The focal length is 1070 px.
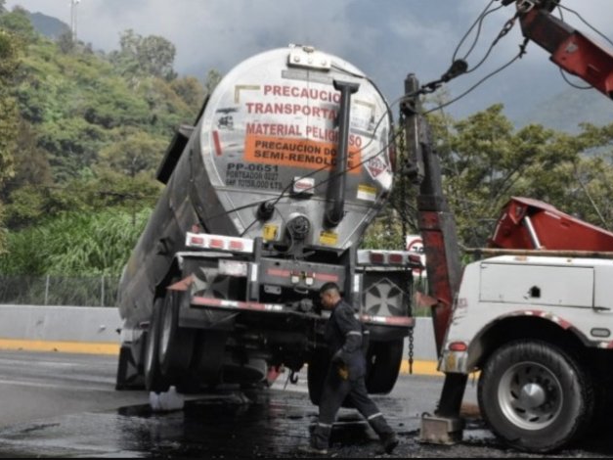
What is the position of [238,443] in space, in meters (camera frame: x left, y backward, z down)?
(0.66, -10.31, 2.06)

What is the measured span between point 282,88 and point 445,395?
3.57 metres

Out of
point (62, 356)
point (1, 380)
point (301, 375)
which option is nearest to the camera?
point (1, 380)

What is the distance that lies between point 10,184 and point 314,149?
6298 cm

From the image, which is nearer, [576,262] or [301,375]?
[576,262]

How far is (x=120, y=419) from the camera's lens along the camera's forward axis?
1225 centimetres

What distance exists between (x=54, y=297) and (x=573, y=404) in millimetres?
21675

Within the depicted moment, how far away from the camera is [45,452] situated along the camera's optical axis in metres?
9.41

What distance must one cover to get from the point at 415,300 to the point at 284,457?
235 centimetres

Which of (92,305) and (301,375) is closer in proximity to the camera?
(301,375)

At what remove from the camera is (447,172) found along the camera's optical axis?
3383 centimetres

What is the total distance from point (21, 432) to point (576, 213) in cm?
2211

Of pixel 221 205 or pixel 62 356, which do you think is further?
pixel 62 356

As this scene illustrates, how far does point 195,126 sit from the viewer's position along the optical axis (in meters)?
11.7

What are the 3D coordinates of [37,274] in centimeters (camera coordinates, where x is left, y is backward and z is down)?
(902, -3589, 149)

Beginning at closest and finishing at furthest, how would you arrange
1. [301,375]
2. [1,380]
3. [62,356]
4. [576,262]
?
1. [576,262]
2. [1,380]
3. [301,375]
4. [62,356]

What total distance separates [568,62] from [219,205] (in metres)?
3.80

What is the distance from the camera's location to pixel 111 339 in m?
27.0

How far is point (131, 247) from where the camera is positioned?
34.8m

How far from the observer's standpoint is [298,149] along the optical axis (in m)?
11.0

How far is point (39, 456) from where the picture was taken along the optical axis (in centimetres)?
914

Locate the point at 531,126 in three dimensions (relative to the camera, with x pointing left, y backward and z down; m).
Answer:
(-6.82, -32.24, -3.13)

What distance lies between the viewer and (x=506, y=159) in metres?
32.1
